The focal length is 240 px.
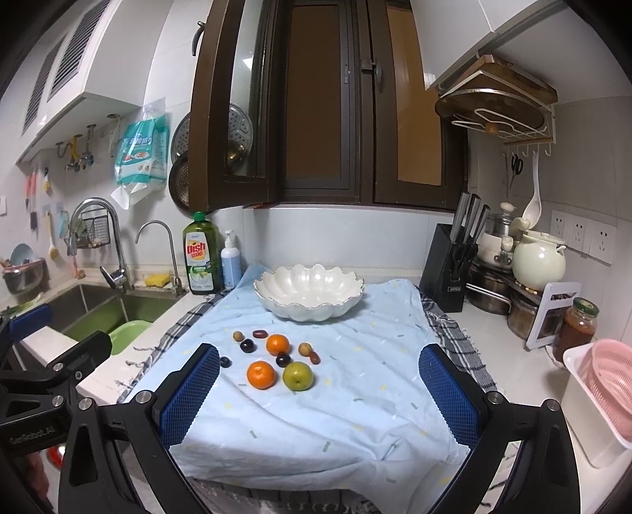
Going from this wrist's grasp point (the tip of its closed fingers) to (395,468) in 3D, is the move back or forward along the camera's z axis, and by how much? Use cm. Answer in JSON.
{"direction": "forward", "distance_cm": 7.8}

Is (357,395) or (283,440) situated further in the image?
(357,395)

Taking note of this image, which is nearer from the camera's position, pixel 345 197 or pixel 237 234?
pixel 237 234

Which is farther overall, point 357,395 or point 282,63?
point 282,63

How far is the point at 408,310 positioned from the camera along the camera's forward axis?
611 millimetres

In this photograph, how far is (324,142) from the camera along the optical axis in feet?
2.572

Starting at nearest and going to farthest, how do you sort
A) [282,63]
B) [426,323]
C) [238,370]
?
1. [238,370]
2. [426,323]
3. [282,63]

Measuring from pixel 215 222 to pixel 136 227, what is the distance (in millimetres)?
378

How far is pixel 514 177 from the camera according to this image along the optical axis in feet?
1.711

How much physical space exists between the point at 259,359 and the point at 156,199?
0.699 metres

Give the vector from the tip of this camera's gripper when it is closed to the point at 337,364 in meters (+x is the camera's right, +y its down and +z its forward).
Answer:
(0.030, 0.130, 0.286)

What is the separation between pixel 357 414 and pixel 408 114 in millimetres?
866

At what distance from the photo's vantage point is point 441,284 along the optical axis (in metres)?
0.590

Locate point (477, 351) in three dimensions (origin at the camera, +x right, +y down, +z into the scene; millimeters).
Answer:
(342, 171, 426)

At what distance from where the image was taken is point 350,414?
0.299 m

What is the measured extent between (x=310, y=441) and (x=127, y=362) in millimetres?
387

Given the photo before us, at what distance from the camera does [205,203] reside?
440mm

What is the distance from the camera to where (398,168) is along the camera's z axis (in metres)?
0.733

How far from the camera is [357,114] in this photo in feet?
2.303

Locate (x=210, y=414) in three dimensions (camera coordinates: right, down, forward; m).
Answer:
(-0.158, 0.206, 0.283)

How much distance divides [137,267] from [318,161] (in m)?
0.831

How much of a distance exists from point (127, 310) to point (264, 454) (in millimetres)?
840

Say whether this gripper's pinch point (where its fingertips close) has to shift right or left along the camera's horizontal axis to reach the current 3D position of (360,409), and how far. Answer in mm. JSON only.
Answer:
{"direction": "right", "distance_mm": 58}

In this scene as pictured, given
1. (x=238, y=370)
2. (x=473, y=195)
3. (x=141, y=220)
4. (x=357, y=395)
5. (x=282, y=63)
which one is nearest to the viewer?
(x=357, y=395)

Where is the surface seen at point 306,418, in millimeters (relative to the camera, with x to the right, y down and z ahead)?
(-18, 203, 294)

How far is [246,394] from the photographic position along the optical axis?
1.105 ft

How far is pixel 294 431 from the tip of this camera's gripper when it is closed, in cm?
22.8
